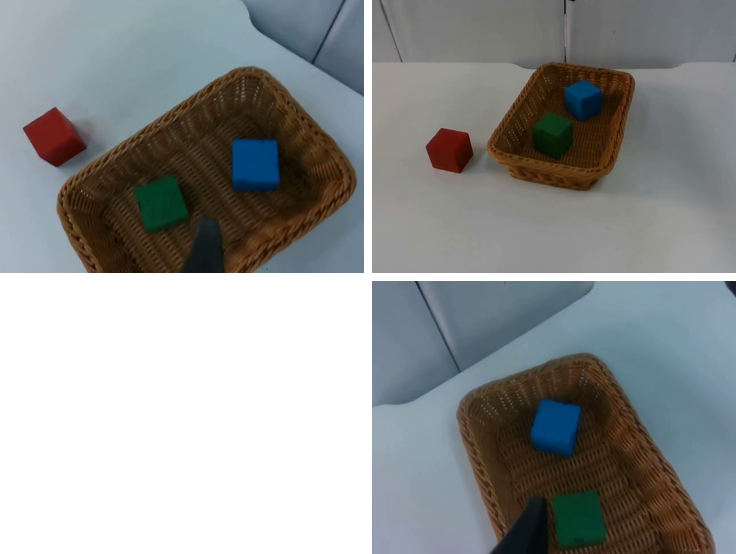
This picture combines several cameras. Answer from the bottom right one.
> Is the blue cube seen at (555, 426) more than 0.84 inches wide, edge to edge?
yep
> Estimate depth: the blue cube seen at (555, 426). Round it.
approximately 16 inches
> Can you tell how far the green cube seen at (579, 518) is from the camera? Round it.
approximately 14 inches
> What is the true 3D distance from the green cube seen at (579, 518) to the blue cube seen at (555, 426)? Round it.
approximately 4 inches
